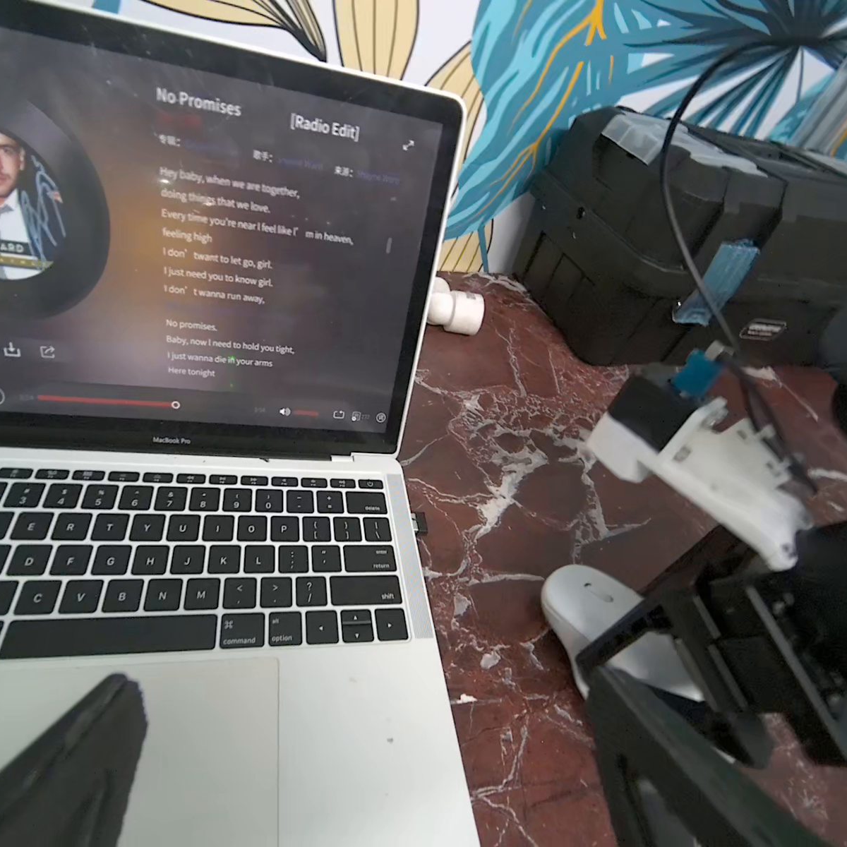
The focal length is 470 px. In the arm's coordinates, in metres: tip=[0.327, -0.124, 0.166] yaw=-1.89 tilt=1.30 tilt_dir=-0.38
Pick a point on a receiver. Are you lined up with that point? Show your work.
Receiver: at (418, 521)
Where the gripper would land, going straight down: (283, 832)
Error right in the image ~ 0.068 m
Error up in the image ~ 0.148 m
Image right, in the arm's axes = (cos(yaw), sin(yaw)) = (cos(-1.89), sin(-1.89)) = (-0.314, -0.949)
Image up, in the arm's axes = (-sin(yaw), cos(yaw)) = (0.949, -0.314)
Move = error right * image right + error up * image up = 0.068 * (-0.314, -0.949) + 0.148 * (0.949, -0.314) = (0.119, -0.111) m
Goal = tip + move = (0.327, -0.124) + (0.119, -0.111) = (0.446, -0.235) m
Distance to move = sqrt(0.119**2 + (-0.111)**2) = 0.163 m
Lined up (within 0.02 m)? 0.163 >= 0.02, so no
